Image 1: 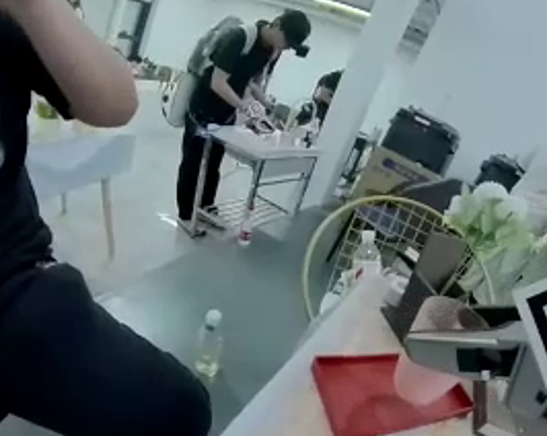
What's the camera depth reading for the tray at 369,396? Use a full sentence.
The depth of the tray at 369,396 is 0.3 metres.
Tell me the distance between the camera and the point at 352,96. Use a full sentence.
The point at 352,96 has a depth from the camera of 2.4 metres.
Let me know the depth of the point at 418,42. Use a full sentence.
The z-distance from the camera to the point at 418,42 is 3.6 metres.
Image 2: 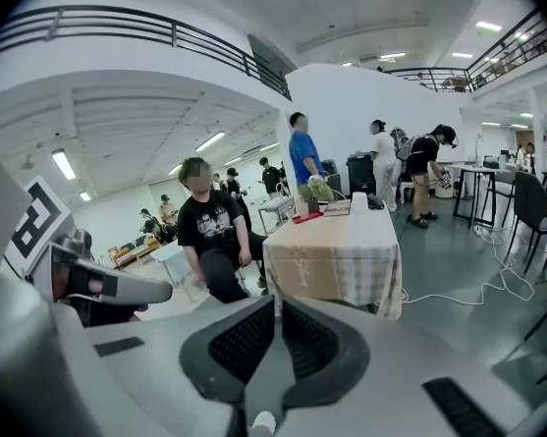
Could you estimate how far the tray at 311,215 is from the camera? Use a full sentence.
The tray at 311,215 has a depth from the camera of 1.0 metres.
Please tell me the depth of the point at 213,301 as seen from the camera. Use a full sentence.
Seen from the camera, the point at 213,301 lies at a depth of 1.4 metres.
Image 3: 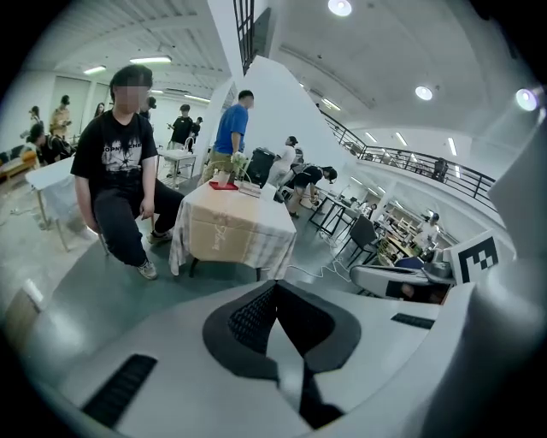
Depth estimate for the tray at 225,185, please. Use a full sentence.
The tray at 225,185 is at a depth of 0.9 metres.
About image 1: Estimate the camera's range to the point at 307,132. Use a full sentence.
The camera sees the point at 307,132 at a depth of 2.2 metres.
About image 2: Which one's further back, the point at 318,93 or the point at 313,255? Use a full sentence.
Depth comparison of the point at 318,93 and the point at 313,255: the farther is the point at 318,93.
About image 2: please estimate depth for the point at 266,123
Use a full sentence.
Seen from the camera, the point at 266,123 lies at a depth of 3.6 metres.
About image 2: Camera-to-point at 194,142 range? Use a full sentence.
Measured from the camera, the point at 194,142 is 3.4 metres away.
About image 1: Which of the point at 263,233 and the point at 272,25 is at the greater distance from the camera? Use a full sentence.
As for the point at 263,233 and the point at 272,25, the farther away is the point at 263,233.
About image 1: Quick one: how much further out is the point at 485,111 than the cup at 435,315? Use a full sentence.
The point at 485,111 sits deeper in the scene than the cup at 435,315, by 2.1 metres.
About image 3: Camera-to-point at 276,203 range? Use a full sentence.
The depth at the point at 276,203 is 1.0 metres.
